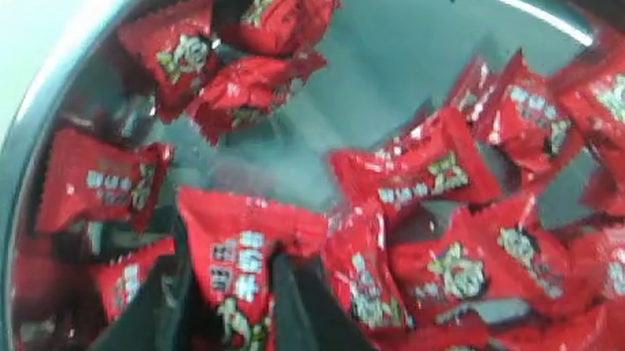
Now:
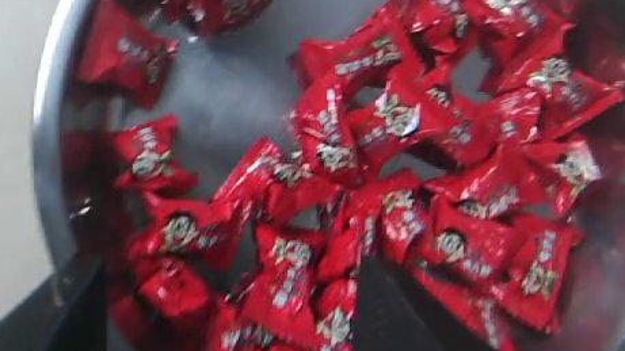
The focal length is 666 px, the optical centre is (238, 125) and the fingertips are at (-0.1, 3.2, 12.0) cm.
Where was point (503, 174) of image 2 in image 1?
[604, 341]
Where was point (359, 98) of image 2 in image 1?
[412, 231]
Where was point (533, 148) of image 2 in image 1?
out of view
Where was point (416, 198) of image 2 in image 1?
out of view
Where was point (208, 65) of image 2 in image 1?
[211, 181]
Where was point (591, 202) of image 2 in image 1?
out of view
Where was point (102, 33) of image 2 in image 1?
[63, 173]
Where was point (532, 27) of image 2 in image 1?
out of view
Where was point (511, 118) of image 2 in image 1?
[622, 262]
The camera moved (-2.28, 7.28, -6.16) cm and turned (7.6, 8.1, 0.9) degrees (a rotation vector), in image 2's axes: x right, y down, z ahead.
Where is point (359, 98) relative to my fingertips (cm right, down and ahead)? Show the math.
Same point in image 1: (412, 231)
Lens distortion: small
With the camera's turn undone = (412, 231) rotated by (-7.6, -8.1, -0.9) degrees = (320, 318)
Shift in y = 318 - 98 = 220 px
Pixels from centre = 318 - 125 = 193 px
Depth = (focal length * move down - pixels from centre * move ahead) / shift = (666 * 7.28 - 193 * (-6.16)) / 220 = (4848.48 - (-1188.88)) / 220 = 6037.36 / 220 = 27.4 cm
Right of the camera = (x - centre x) * depth / focal length = (359 - 238) * 27.4 / 666 = 5.0 cm
Down from the camera = (y - centre y) * depth / focal length = (98 - 125) * 27.4 / 666 = -1.1 cm
From the fingertips = (right, down, depth) - fingertips = (5.0, -1.1, 27.4) - (-0.1, 3.2, 12.0) = (5.1, -4.3, 15.4) cm
Would the fingertips close on that exact spot? no
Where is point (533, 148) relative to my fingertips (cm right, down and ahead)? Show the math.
Same point in image 1: out of view, so can't triangulate
Depth by eye ~ 24.8 cm
Right of the camera = (x - centre x) * depth / focal length = (533 - 238) * 24.8 / 666 = 11.0 cm
Down from the camera = (y - centre y) * depth / focal length = (148 - 125) * 24.8 / 666 = 0.9 cm
From the fingertips = (right, down, depth) - fingertips = (11.0, 0.9, 24.8) - (-0.1, 3.2, 12.0) = (11.1, -2.3, 12.8) cm
Would the fingertips close on that exact spot? no
